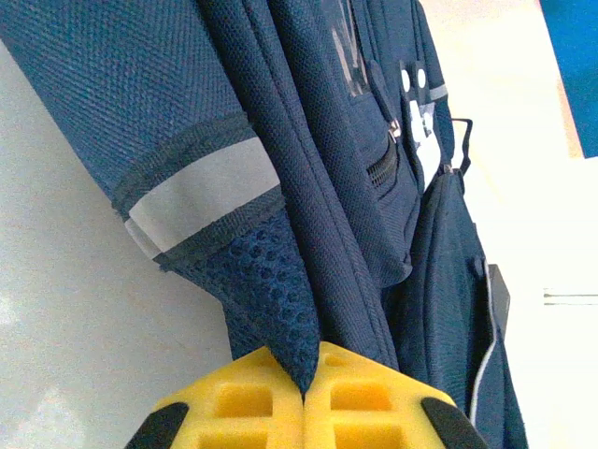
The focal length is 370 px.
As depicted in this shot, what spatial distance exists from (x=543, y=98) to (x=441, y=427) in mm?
504

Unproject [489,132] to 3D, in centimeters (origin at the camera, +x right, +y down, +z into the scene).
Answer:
(25.9, -12.3, 50.0)

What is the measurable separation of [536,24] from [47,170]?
45.5 centimetres

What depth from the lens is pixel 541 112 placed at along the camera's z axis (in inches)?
17.89

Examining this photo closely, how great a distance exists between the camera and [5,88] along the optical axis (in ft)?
0.46

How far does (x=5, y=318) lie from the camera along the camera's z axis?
130 millimetres

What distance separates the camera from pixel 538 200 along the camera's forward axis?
0.58 m

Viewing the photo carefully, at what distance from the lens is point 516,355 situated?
0.57m

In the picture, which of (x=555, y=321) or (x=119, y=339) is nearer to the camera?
(x=119, y=339)

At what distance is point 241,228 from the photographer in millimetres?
67

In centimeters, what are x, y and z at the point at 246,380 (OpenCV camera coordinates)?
(-1.1, 3.1, 7.2)

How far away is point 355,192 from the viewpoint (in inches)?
5.15

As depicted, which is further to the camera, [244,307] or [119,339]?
[119,339]

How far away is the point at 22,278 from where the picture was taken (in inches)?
5.32

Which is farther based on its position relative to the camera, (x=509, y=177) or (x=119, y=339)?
(x=509, y=177)

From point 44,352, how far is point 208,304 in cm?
7.2
